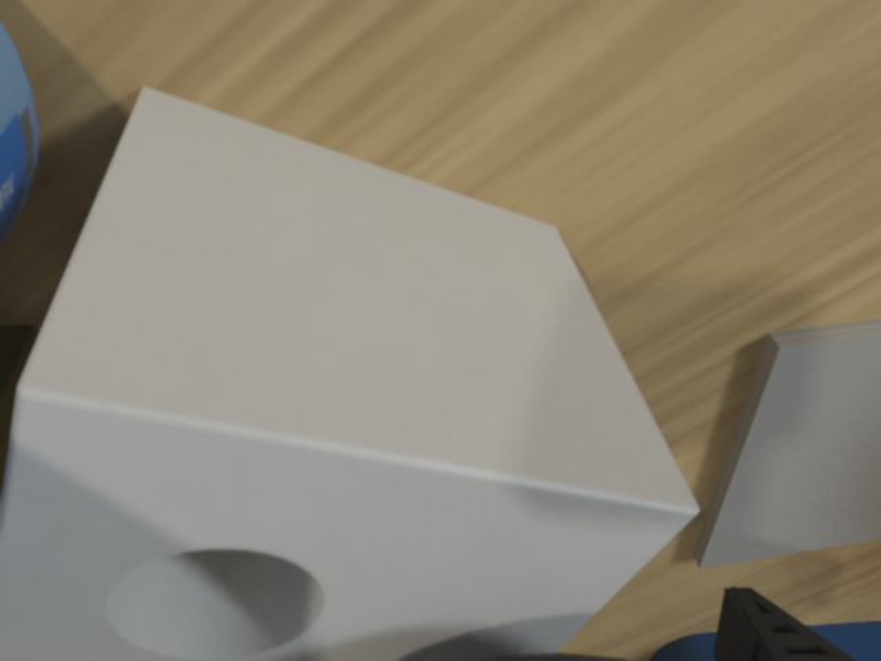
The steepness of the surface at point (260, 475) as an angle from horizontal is 0°.
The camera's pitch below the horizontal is 49°.
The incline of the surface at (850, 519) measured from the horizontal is 0°.
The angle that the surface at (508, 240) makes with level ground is 90°.
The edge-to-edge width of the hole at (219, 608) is 2.4 centimetres.
